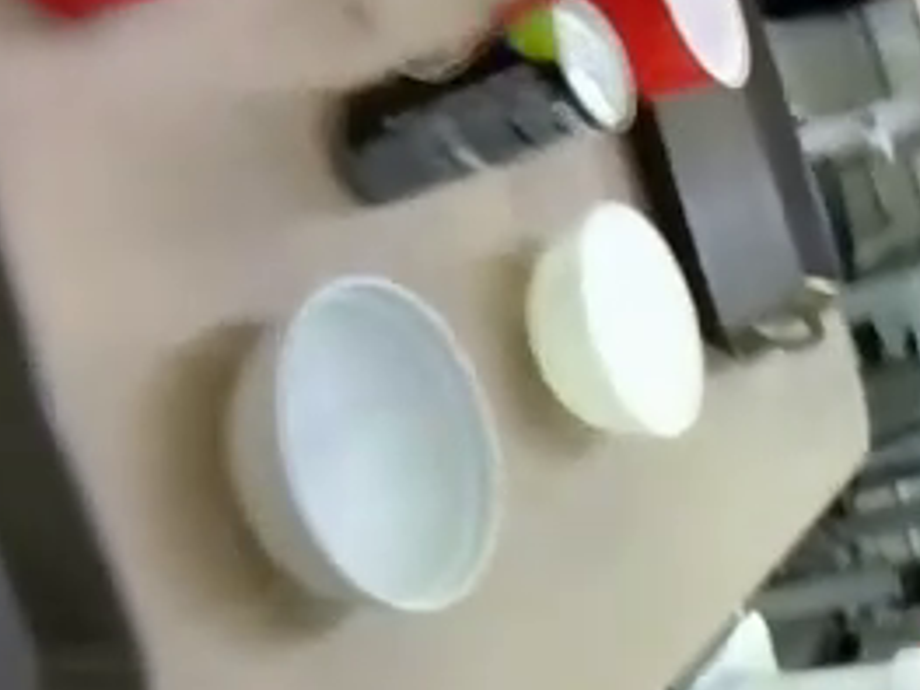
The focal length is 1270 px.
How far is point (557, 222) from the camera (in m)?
0.660
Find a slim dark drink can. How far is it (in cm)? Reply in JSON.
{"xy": [550, 82], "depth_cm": 44.9}
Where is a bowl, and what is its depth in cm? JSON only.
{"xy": [362, 446], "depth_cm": 45.8}
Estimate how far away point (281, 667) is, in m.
0.411
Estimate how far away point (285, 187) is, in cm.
46.5
